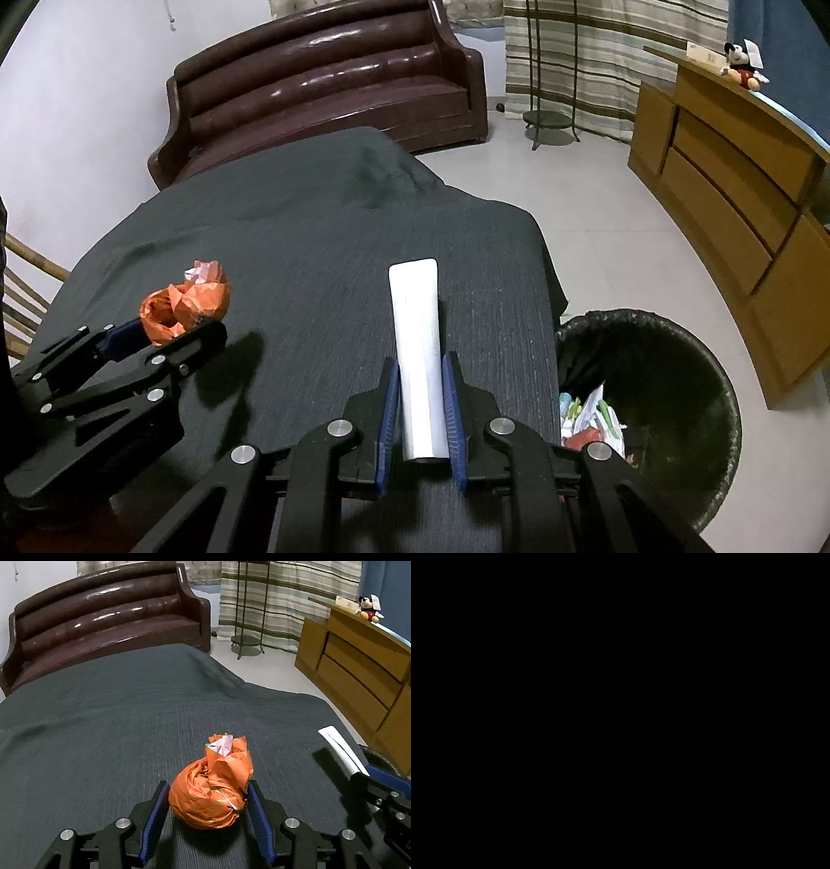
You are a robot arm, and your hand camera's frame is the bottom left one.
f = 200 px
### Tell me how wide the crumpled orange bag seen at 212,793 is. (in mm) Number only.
39

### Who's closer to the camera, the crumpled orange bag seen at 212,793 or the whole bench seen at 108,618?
crumpled orange bag

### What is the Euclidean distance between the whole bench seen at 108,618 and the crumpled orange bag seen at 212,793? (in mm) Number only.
1921

